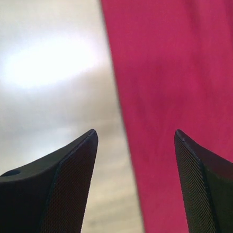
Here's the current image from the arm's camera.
how far till the fingertips are even with the red cloth located at (x=205, y=74)
Use a full sentence.
=> For the fingertips to be even with the red cloth located at (x=205, y=74), the arm must advance 11.3cm.
Could you work out how far sideways the hand must move to line up with the red cloth located at (x=205, y=74)? Use a full sentence.
=> Laterally, the red cloth located at (x=205, y=74) lies away from the gripper tips by 8.3cm to the right.
